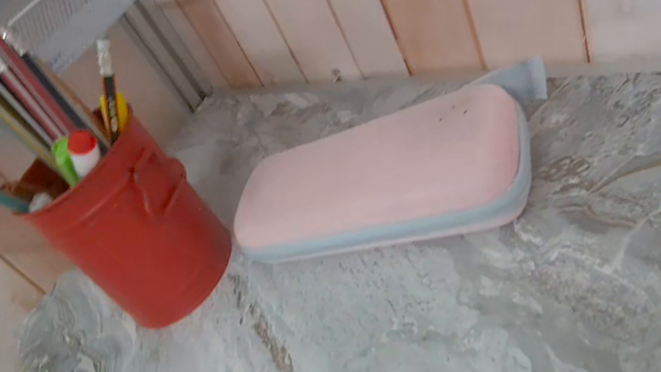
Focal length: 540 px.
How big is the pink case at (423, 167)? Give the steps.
True span ≈ 17.2 cm
Edges: (239, 202), (527, 148)
Span in the image = sqrt((527 - 239)^2 + (202 - 148)^2) = 293 px
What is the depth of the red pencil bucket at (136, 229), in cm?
34.7
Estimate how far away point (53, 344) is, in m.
0.43
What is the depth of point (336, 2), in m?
0.44
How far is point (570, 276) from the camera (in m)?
0.24
